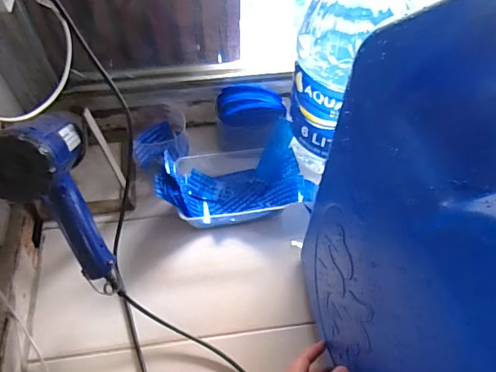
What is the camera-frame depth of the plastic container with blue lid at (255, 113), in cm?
68.5
